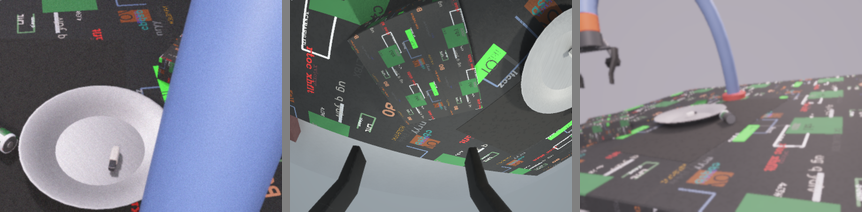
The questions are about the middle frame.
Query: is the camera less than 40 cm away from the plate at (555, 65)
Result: Yep.
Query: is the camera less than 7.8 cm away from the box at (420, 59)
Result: Nope.
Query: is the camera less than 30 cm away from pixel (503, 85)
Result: Yep.
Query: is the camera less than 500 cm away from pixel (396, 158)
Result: Yep.
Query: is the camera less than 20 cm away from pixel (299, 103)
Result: Nope.
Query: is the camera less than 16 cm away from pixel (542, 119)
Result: Nope.
